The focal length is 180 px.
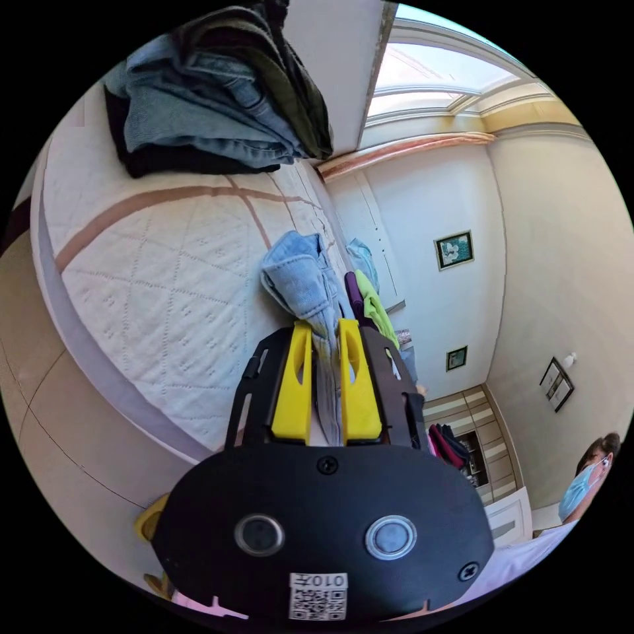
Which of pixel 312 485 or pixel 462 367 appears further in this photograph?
pixel 462 367

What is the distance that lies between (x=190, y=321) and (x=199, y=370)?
0.040 meters

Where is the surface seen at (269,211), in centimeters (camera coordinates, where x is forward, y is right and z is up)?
(27.0, -8.5, 19.0)

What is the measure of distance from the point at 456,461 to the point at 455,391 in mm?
4727

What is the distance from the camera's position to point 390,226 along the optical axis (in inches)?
94.36

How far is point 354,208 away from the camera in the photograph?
90.76 inches

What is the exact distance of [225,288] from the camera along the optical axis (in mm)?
154

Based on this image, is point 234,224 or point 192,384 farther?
point 234,224

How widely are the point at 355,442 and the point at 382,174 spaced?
3013 mm

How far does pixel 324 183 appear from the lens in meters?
1.983

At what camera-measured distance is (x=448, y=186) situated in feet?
6.069

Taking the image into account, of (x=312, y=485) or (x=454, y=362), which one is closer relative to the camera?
(x=312, y=485)

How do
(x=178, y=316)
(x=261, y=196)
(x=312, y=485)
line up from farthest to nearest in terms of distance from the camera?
1. (x=261, y=196)
2. (x=178, y=316)
3. (x=312, y=485)

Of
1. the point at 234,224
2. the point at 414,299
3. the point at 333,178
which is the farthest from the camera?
the point at 414,299

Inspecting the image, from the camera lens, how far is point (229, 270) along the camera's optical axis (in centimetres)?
16.0

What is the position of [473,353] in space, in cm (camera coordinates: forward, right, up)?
(338.2, 360.1, -69.7)

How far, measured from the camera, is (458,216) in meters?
2.060

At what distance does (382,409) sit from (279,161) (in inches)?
18.40

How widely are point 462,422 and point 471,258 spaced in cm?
413.7

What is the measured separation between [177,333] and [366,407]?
0.452 feet

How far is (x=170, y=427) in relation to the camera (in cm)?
11.8

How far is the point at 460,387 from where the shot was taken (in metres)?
4.083

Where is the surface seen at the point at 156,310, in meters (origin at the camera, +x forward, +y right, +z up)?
(0.103, -0.119, 0.010)
